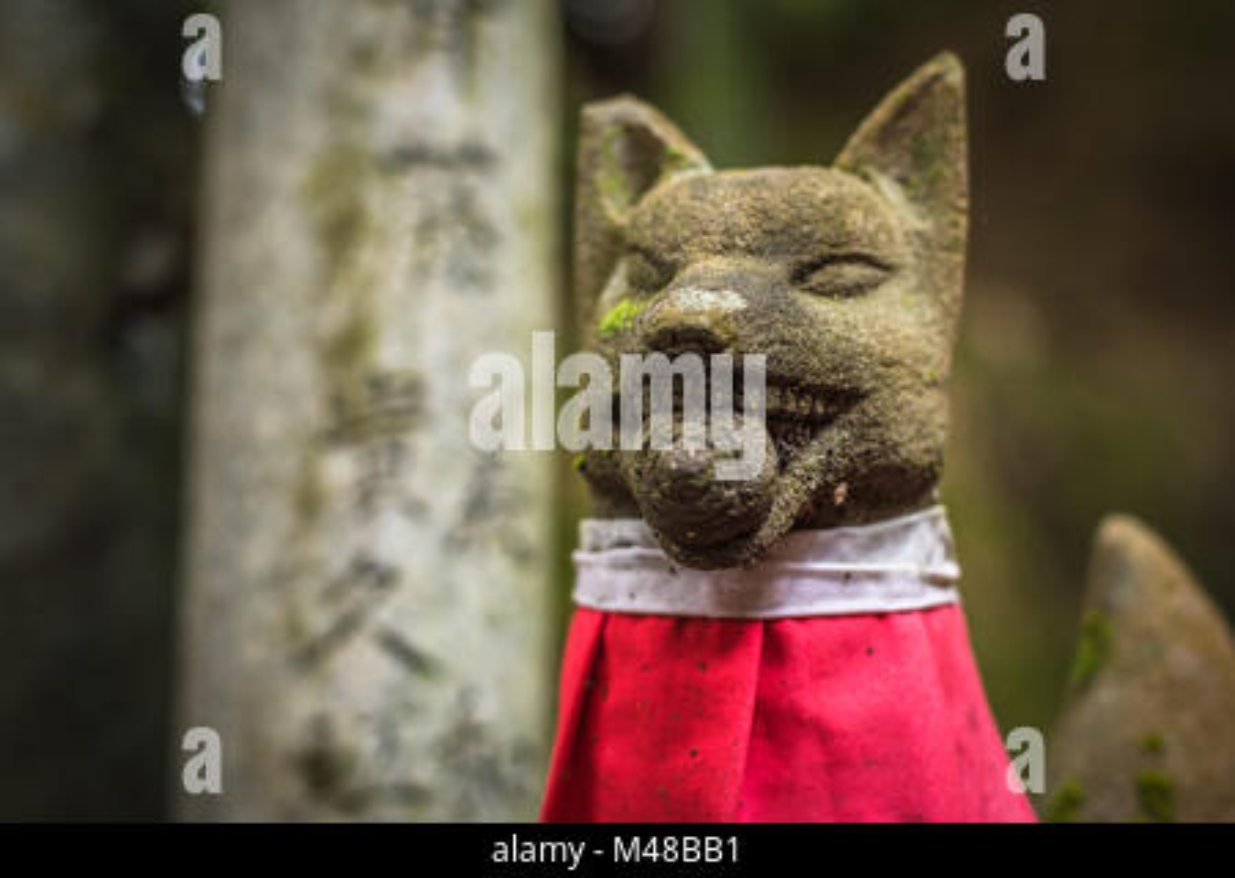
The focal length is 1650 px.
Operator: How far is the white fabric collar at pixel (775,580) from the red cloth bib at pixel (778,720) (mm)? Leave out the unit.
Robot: 51
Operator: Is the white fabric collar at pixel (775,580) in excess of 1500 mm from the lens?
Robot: no
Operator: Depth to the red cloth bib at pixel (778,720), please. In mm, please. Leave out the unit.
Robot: 601
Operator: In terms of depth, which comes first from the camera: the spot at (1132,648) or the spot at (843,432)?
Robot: spot at (843,432)
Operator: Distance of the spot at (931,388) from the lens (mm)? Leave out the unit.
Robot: 614
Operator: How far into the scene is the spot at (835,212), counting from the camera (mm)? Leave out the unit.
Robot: 606
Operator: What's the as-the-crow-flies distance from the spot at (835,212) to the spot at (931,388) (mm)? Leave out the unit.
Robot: 74
